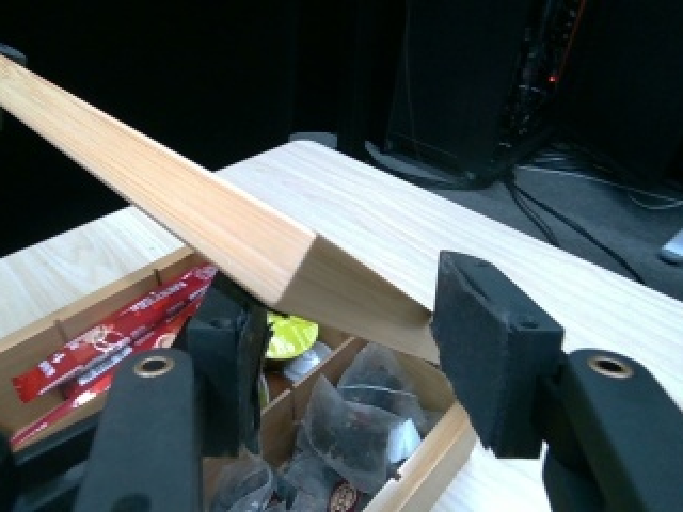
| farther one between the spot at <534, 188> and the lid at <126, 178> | The spot at <534, 188>. |
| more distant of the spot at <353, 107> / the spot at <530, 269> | The spot at <353, 107>. |
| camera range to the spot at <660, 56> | 60.7 in. |
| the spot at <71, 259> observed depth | 17.1 in. |
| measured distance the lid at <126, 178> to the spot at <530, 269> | 17.1 in. |
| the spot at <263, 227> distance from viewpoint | 2.9 in. |
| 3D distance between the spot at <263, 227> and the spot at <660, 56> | 74.9 in. |
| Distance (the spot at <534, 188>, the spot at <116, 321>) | 74.0 in. |
